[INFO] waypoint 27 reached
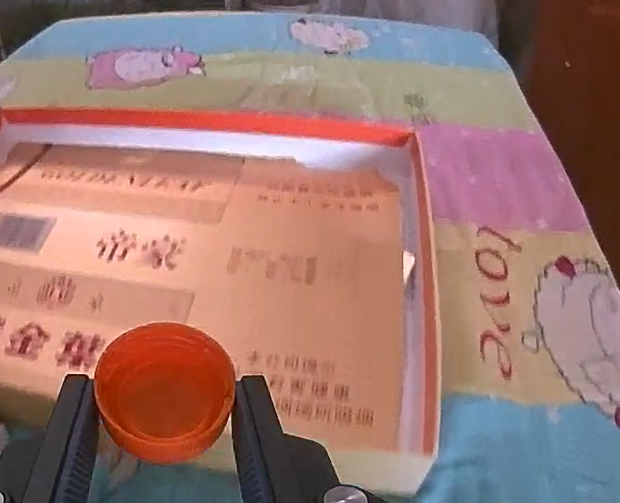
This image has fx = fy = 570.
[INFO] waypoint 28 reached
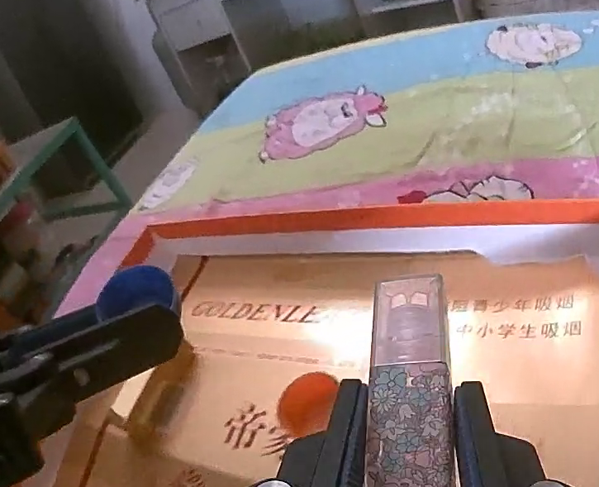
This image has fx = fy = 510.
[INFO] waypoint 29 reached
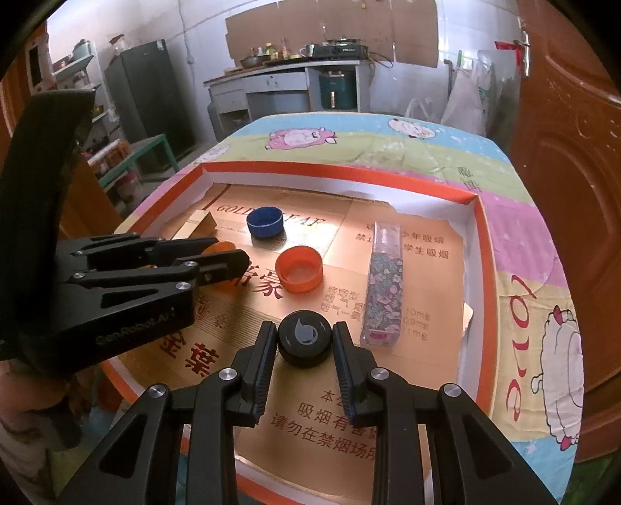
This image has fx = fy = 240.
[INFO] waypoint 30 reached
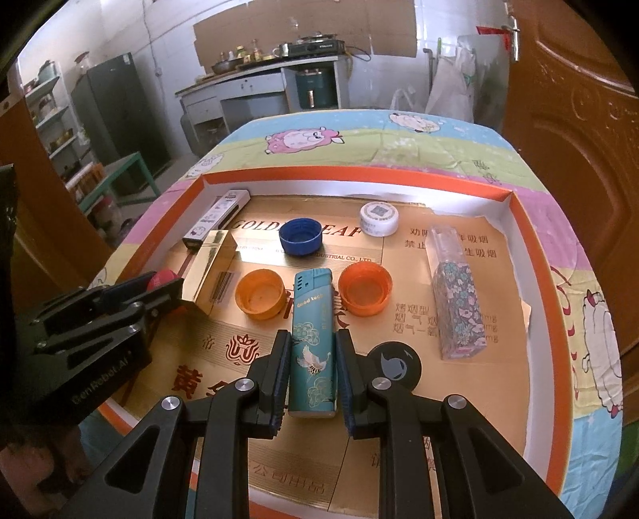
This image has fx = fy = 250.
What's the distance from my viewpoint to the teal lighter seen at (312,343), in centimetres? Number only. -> 11.9
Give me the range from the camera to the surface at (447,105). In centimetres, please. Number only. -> 89.3
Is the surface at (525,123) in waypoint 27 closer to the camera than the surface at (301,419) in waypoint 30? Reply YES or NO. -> NO
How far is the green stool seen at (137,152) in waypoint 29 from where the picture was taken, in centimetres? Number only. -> 104.1
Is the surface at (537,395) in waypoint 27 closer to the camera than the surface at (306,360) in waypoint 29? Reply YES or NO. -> NO
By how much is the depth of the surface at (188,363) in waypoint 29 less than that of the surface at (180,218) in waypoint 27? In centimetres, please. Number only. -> 19.0
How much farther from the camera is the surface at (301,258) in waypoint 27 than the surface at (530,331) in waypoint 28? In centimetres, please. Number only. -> 10.8
